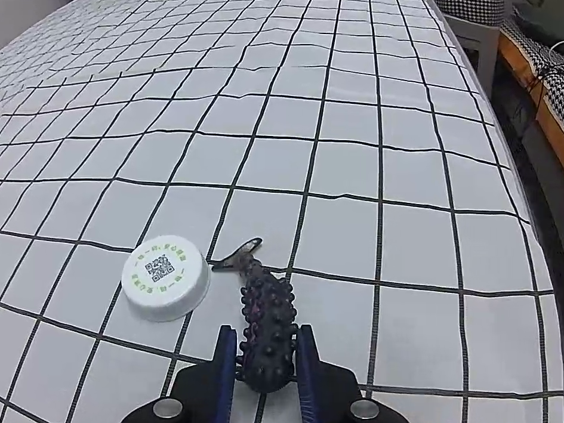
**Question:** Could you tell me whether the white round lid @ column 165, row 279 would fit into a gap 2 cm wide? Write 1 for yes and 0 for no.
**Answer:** 0

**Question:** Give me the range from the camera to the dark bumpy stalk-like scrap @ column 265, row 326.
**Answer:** approx. 128 mm

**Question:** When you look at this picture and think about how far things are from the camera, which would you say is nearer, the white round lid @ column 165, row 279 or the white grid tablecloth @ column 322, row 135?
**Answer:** the white round lid

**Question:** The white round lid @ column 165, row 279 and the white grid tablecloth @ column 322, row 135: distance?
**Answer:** approx. 130 mm

